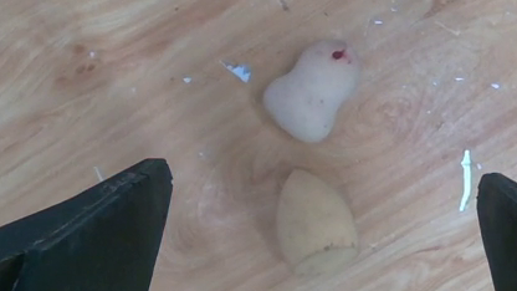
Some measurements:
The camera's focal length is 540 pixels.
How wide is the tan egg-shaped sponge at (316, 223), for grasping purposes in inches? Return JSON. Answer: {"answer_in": 1.5}
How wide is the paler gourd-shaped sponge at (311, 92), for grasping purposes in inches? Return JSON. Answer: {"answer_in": 1.2}
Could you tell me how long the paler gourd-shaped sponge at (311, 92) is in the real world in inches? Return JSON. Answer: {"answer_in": 2.0}
